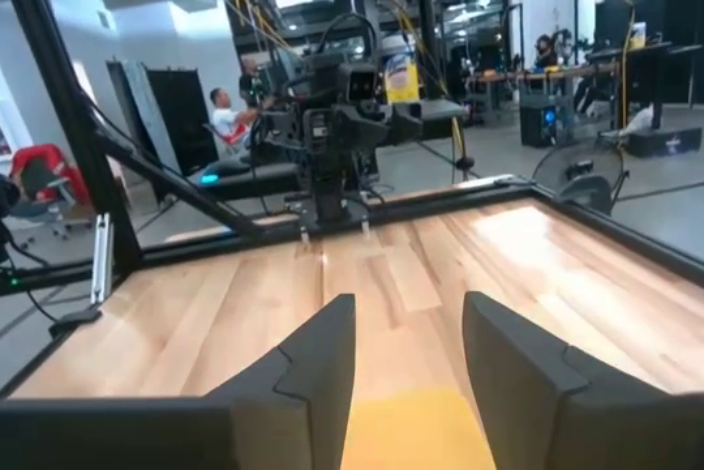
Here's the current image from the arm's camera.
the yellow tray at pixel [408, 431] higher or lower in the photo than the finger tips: lower
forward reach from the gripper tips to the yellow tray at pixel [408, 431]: 0.099 metres
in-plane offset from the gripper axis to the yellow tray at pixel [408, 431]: right: 0.011 metres; down: 0.141 metres
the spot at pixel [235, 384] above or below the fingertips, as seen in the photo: below
